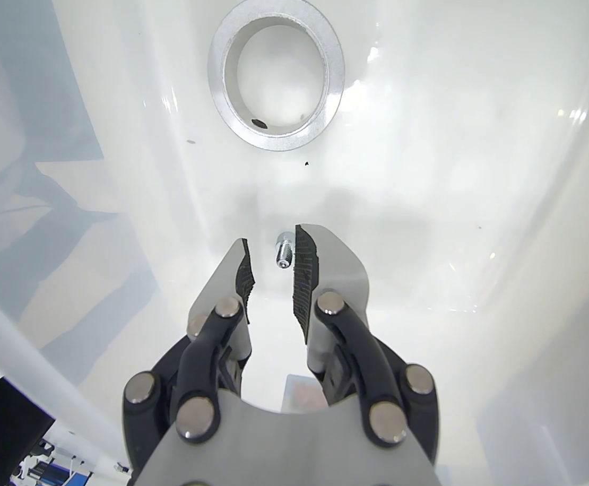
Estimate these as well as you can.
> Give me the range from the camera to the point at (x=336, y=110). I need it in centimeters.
9.6 cm
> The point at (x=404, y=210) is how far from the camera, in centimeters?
12.5 cm
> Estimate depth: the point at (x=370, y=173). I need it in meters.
0.117 m
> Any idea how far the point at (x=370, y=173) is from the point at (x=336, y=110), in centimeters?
3.4 cm
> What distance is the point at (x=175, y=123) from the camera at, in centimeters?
11.6 cm
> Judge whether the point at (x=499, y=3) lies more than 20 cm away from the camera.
No
